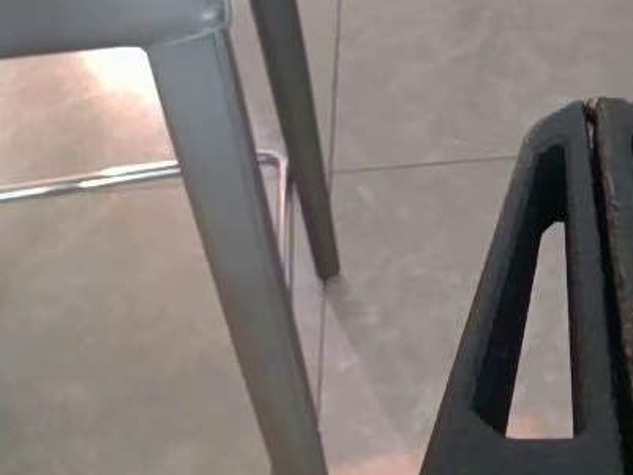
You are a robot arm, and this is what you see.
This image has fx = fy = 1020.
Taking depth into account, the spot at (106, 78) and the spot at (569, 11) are 0.71 metres apart.
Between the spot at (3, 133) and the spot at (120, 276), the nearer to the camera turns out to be the spot at (120, 276).
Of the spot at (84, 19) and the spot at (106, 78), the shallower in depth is the spot at (84, 19).
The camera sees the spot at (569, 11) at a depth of 1.56 metres.
